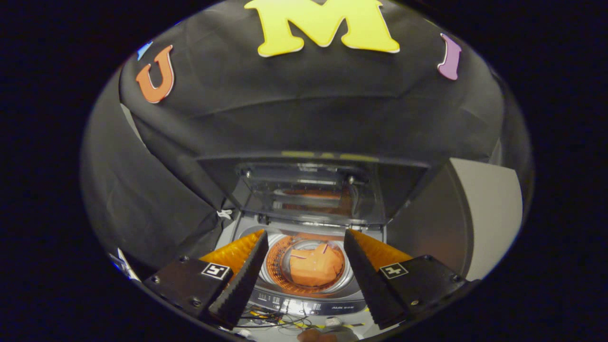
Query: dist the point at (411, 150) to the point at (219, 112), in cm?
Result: 76.4 cm
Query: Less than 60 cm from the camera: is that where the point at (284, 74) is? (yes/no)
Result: Yes
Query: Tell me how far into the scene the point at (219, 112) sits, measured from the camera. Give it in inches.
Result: 18.0 in
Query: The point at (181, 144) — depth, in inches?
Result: 24.1 in
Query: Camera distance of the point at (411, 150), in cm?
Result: 51.0 cm
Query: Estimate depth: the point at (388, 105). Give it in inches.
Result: 15.1 in
